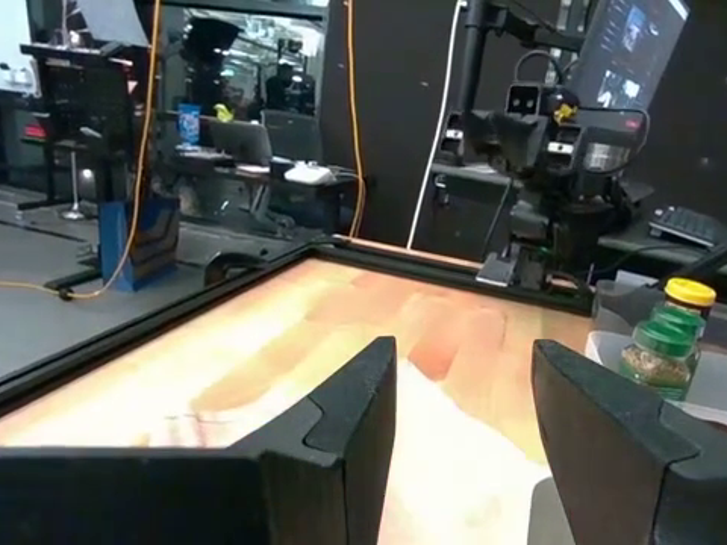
Q: I'd like the distance from the camera to the spot at (353, 24). [m]
A: around 3.00m
Q: I'd like the distance from the camera to the spot at (408, 155). [m]
A: around 3.06m
Q: I'd like the distance from the camera to the spot at (193, 200). [m]
A: around 4.12m
